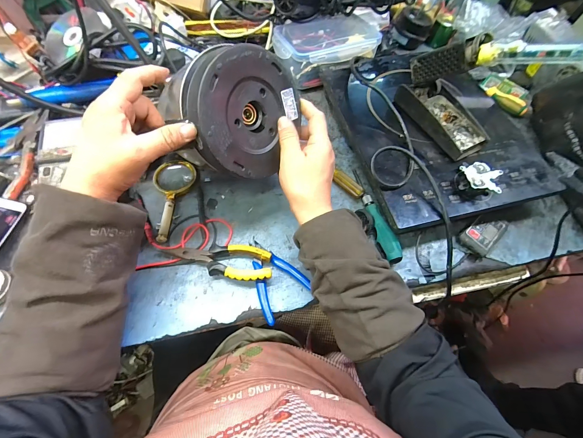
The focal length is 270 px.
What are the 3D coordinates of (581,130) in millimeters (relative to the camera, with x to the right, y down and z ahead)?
(510, -155, 473)

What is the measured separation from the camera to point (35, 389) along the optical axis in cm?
24.6

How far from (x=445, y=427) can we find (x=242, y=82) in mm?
399

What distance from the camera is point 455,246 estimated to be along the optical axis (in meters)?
0.433

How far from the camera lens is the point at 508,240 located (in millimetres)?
440

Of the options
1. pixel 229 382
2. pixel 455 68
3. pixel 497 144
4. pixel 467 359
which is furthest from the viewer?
pixel 467 359

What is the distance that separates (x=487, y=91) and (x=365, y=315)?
602 mm

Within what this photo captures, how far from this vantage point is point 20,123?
47.1 cm

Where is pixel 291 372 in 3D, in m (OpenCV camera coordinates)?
(0.000, 0.211, 0.371)

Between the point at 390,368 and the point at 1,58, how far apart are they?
2.655ft

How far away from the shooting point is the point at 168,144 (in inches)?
10.97

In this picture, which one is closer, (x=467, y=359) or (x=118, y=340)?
(x=118, y=340)

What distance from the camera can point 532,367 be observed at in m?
1.135

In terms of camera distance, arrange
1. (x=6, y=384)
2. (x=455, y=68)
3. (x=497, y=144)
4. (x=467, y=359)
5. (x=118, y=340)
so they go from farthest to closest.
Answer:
(x=467, y=359) → (x=497, y=144) → (x=455, y=68) → (x=118, y=340) → (x=6, y=384)

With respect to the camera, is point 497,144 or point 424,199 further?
point 497,144

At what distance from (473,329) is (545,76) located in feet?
3.074

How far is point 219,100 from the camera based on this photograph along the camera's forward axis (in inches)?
11.58

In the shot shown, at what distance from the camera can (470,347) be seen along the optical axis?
42.60 inches

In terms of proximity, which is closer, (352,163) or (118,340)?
(118,340)

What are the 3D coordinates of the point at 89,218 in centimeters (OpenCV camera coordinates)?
(-19.6, 0.0, 26.1)

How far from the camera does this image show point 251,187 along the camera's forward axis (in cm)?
46.6

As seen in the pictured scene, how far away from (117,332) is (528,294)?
4.386 ft

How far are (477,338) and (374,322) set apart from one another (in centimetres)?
107.3
